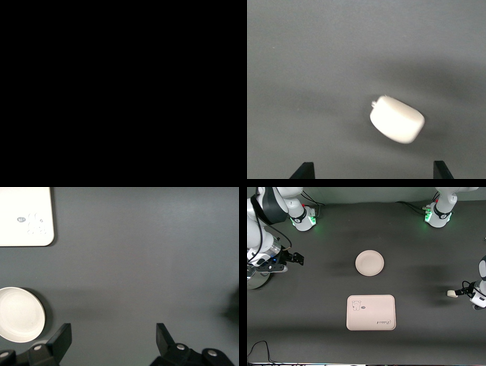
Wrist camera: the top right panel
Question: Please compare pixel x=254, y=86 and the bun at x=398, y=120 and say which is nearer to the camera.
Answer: the bun at x=398, y=120

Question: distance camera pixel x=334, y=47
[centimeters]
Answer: 25.8 centimeters

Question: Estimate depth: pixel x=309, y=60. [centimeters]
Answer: 26.9 centimeters

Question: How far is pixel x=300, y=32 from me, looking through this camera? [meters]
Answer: 0.261 meters

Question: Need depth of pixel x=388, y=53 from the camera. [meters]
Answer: 0.247 meters

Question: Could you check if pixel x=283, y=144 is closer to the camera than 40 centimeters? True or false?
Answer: true

